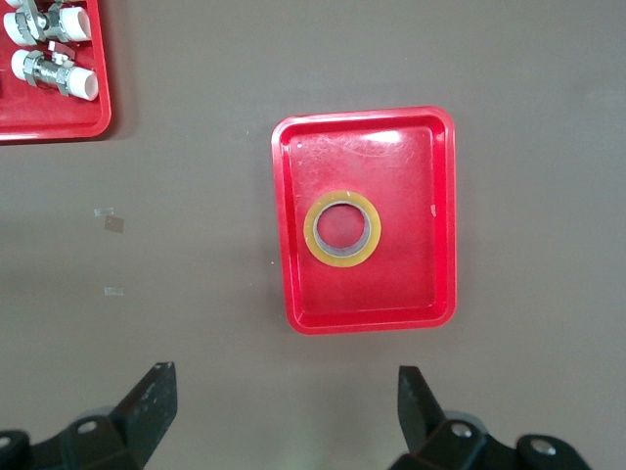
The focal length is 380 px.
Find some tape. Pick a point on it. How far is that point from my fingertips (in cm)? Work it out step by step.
Where the fingertips would meet: pixel (290, 374), depth ≈ 16.4 cm
Tape: pixel (342, 260), depth ≈ 54.9 cm
Forward = object depth − fingertip depth = 54.9 − 16.4 = 38.5 cm
Right of the fingertips ≈ 5.1 cm
Down from the fingertips ≈ -2.4 cm
Total distance = √(forward² + right² + down²) = √(38.5² + 5.1² + (-2.4)²) = 38.9 cm
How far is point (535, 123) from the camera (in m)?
0.561
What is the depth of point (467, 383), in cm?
63.4
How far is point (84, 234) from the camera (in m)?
0.603
